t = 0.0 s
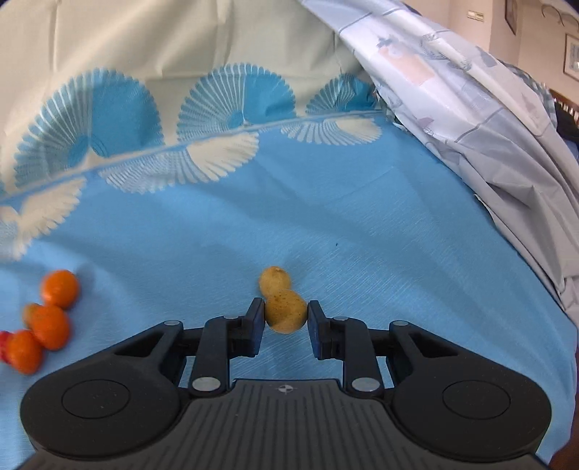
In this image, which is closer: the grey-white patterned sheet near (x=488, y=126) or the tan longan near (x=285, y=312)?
the tan longan

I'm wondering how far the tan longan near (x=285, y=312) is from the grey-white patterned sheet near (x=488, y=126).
0.499 m

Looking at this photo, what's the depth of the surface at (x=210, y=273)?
0.215 m

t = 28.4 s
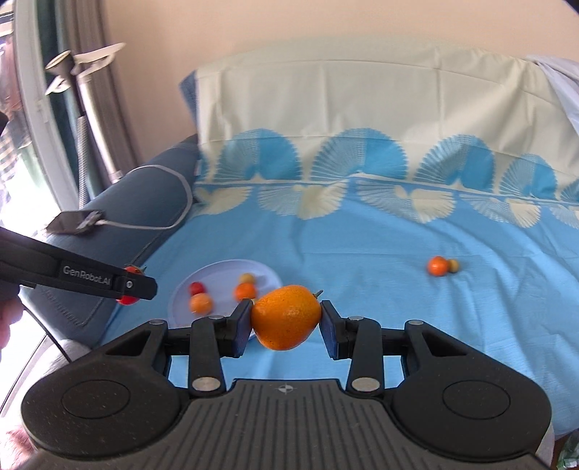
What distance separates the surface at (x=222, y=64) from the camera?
0.662 m

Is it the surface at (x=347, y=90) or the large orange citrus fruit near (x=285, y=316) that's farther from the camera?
the surface at (x=347, y=90)

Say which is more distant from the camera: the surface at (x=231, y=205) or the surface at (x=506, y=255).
the surface at (x=231, y=205)

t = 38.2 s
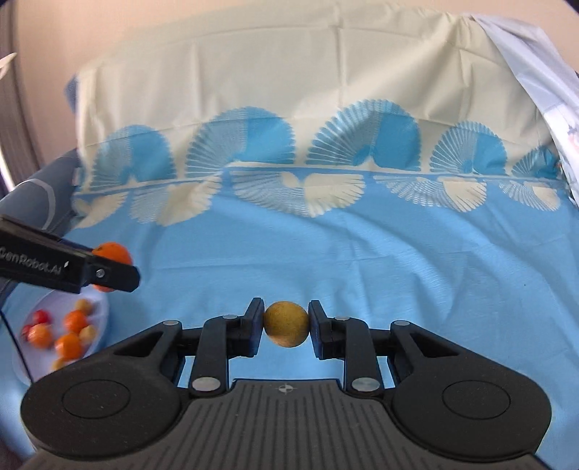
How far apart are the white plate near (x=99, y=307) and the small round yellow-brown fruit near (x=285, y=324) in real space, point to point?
0.331 m

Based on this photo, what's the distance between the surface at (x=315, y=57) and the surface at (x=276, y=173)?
0.273 m

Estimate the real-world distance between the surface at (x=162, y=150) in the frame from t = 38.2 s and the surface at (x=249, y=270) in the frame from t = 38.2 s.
0.403 m

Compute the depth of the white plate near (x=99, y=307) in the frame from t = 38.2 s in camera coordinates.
0.307 m

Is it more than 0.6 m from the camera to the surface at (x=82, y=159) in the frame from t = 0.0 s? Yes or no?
no

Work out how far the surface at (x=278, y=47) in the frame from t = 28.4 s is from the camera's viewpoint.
0.608 m

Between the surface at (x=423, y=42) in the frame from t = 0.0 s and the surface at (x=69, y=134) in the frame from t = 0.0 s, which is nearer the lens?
the surface at (x=69, y=134) in the frame from t = 0.0 s

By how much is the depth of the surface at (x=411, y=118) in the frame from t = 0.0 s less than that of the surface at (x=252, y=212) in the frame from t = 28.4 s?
0.208 m

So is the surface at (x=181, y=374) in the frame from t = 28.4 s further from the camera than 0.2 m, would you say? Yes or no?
yes

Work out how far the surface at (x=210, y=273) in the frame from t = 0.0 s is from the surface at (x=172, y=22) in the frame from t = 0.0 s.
0.432 m

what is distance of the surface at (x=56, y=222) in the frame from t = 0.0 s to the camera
0.255 m

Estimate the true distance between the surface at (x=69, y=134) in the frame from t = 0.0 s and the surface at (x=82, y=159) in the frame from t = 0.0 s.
0.049 m

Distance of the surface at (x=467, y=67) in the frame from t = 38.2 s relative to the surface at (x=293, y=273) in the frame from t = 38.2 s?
0.636 m

